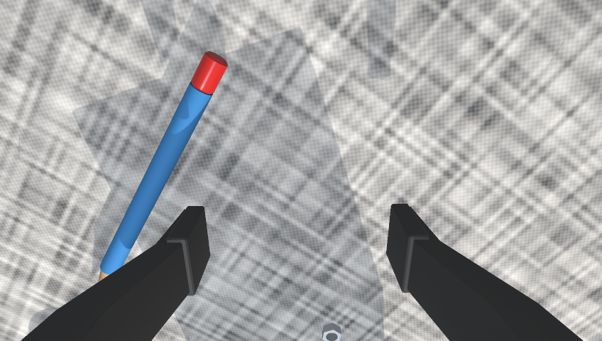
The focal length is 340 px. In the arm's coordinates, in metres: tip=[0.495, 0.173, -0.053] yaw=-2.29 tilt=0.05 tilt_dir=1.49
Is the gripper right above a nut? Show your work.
Nut: pixel (330, 329)
Spot straight below the gripper: (300, 194)
Error right in the picture ~ 0.016 m
Error up in the picture ~ -0.080 m
Picture right, in the arm's axes = (cos(yaw), sin(yaw)) = (cos(-2.29), sin(-2.29)) = (-0.659, -0.752)
Picture up, in the arm's axes = (-sin(yaw), cos(yaw)) = (0.752, -0.659)
Move = error right * picture right + error up * picture up = 0.016 * (-0.659, -0.752) + (-0.080) * (0.752, -0.659) = (-0.071, 0.041) m
New position = tip + move = (0.495, 0.173) + (-0.071, 0.041) = (0.424, 0.214) m
Distance to move = sqrt((-0.071)**2 + 0.041**2) = 0.082 m
Lined up (within 0.02 m)? 0.082 >= 0.02, so no
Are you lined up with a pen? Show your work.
Pen: pixel (165, 159)
Spot straight below the gripper: (300, 194)
Error right in the picture ~ -0.056 m
Error up in the picture ~ 0.021 m
Picture right, in the arm's axes = (cos(yaw), sin(yaw)) = (cos(-2.29), sin(-2.29)) = (-0.659, -0.752)
Picture up, in the arm's axes = (-sin(yaw), cos(yaw)) = (0.752, -0.659)
Move = error right * picture right + error up * picture up = -0.056 * (-0.659, -0.752) + 0.021 * (0.752, -0.659) = (0.053, 0.028) m
New position = tip + move = (0.495, 0.173) + (0.053, 0.028) = (0.548, 0.201) m
Distance to move = sqrt(0.053**2 + 0.028**2) = 0.060 m
Lined up (within 0.02 m)? 0.060 >= 0.02, so no
